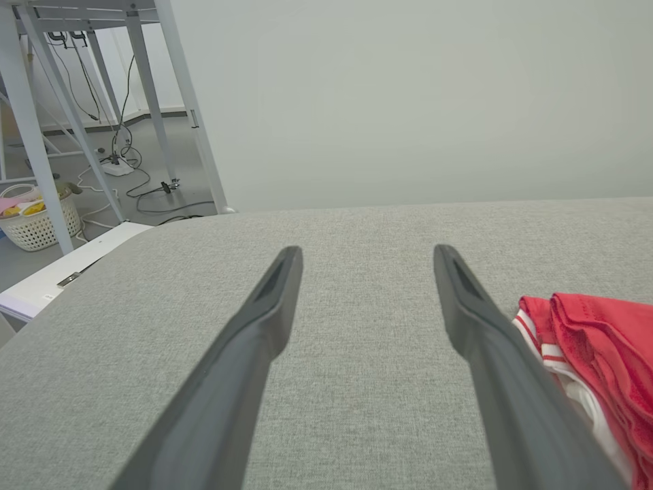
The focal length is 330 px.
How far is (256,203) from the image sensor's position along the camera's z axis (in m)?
0.76

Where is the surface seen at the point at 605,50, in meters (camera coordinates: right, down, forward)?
(0.447, -0.312, 0.471)

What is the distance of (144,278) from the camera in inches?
14.59

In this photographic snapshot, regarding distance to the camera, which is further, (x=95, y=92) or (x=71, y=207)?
(x=95, y=92)

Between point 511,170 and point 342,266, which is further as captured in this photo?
point 511,170

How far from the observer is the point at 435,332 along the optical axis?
0.25 metres

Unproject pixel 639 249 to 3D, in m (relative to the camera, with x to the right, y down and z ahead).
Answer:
(0.310, 0.005, 0.298)

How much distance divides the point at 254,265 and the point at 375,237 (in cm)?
13.5

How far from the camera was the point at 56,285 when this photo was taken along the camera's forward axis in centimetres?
72.5

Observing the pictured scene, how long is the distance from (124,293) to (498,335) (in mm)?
375

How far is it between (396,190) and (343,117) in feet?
0.59

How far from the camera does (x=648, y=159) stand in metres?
0.55

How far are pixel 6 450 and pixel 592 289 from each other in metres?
0.45

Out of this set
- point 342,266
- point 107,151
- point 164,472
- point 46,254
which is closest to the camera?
point 164,472

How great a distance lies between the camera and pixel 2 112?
1.96 m

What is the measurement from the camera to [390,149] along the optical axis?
0.63 meters

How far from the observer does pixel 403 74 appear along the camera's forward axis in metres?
0.55

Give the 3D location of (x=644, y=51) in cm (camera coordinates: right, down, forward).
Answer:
(50.8, -31.1, 46.0)

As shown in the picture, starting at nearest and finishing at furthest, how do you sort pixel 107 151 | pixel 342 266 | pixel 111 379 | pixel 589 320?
pixel 589 320 < pixel 111 379 < pixel 342 266 < pixel 107 151

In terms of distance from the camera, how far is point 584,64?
488 millimetres

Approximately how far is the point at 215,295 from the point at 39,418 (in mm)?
148

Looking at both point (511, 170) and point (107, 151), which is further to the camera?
point (107, 151)

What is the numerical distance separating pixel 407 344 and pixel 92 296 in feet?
1.07
